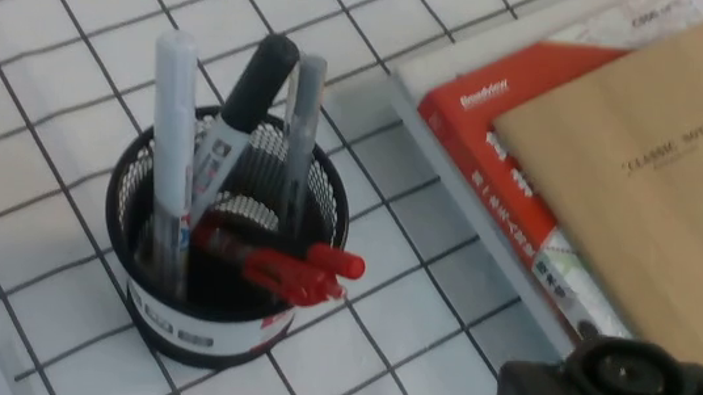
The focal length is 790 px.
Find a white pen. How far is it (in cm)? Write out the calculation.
Position in the image: (175, 121)
Edge pixels: (154, 164), (191, 165)
Apparent size = √((191 - 154)² + (165 - 164)²) = 37 px
Real size ≈ 1.3 cm
Depth = focal length × real size / apparent size = 790 × 1.3 / 37 = 27.8 cm
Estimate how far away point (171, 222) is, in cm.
31.0
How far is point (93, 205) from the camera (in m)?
0.391
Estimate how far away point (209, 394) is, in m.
0.366
